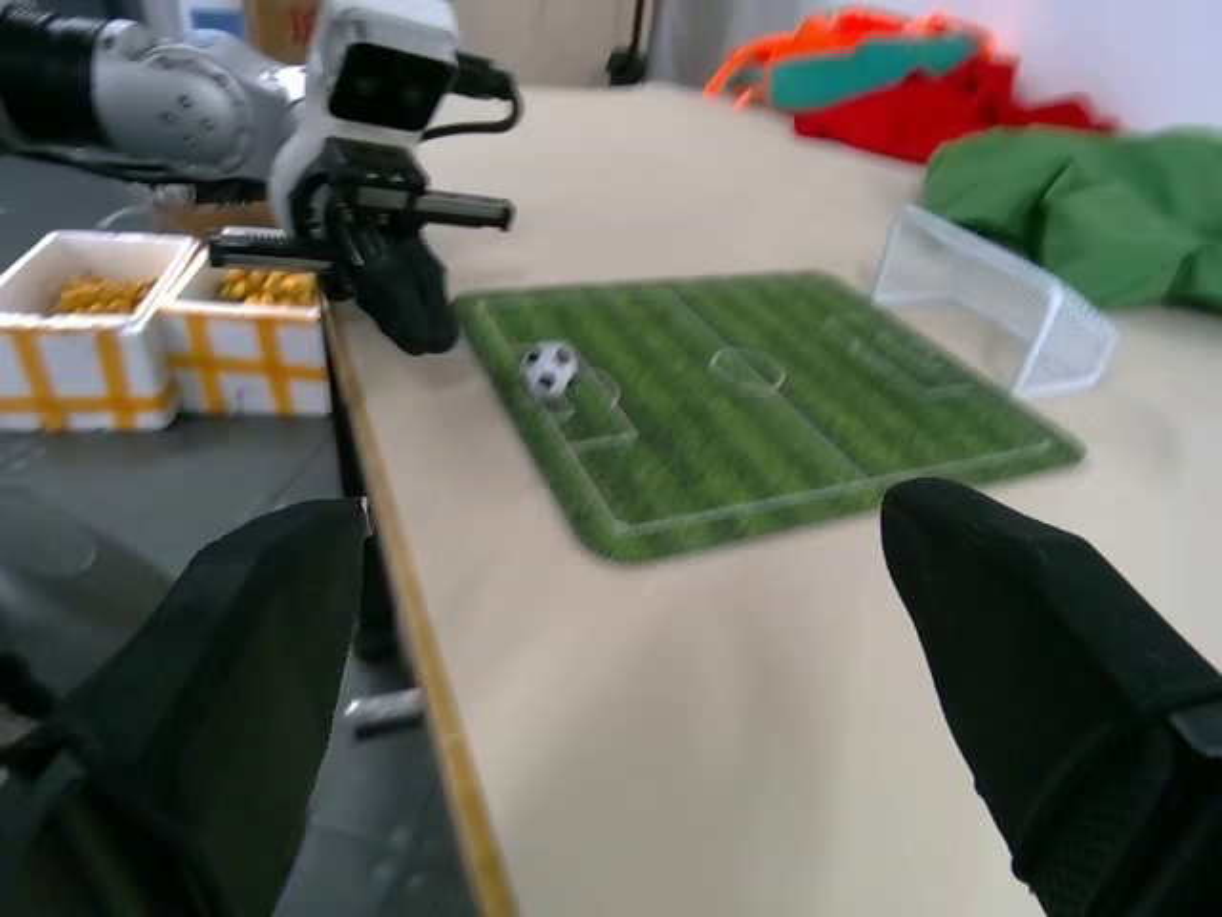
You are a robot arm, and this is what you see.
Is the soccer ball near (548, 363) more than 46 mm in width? no
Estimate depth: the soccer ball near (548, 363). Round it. approx. 31 cm
